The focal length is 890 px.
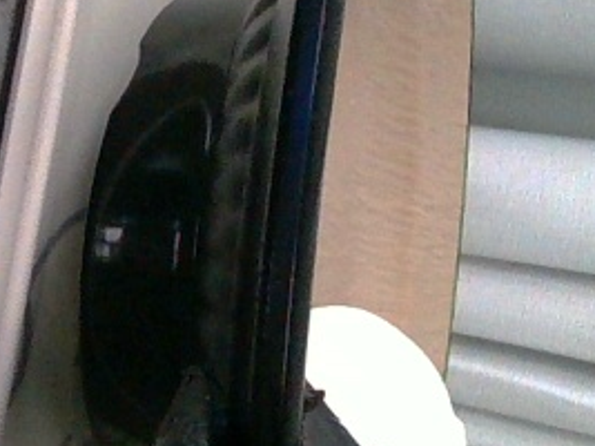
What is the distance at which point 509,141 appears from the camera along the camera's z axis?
44.5cm

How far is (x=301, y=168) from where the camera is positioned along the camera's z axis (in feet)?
0.263

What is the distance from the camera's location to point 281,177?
0.263 ft

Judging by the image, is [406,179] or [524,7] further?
[524,7]

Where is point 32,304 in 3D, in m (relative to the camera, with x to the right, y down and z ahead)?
(-0.049, 0.015, 0.158)

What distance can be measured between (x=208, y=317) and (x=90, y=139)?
0.084 m

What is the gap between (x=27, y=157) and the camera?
5.81 inches

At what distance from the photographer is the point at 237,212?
9.5cm

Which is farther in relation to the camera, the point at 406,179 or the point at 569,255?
the point at 569,255

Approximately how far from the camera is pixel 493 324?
17.01 inches

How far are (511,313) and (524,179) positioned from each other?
0.062 metres

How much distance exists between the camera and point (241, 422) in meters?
0.081

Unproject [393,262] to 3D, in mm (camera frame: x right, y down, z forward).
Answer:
(24, 10, 244)

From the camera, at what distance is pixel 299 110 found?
0.081 meters

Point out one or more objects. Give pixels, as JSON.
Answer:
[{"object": "bun", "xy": [391, 398]}]

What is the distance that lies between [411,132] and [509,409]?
22.6cm

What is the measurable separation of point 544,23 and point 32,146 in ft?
1.118
